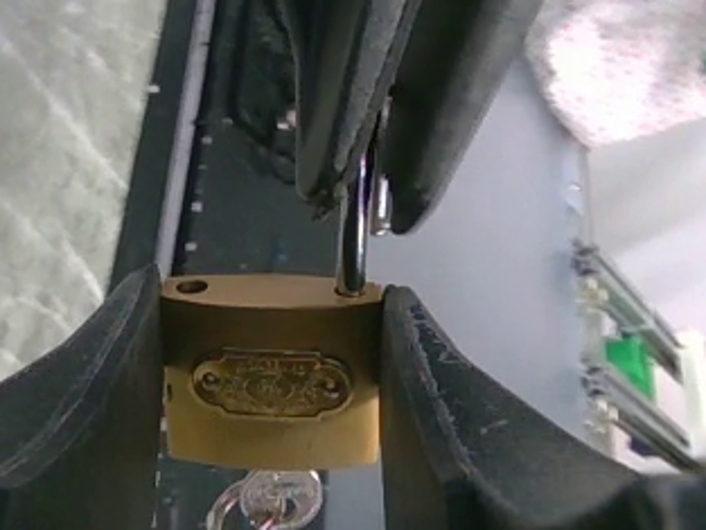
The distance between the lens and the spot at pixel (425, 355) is 10.9 cm.
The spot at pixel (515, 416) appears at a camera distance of 9.2 cm.
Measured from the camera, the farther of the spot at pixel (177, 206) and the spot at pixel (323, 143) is the spot at pixel (177, 206).
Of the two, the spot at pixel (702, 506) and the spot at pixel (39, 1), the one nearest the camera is the spot at pixel (702, 506).
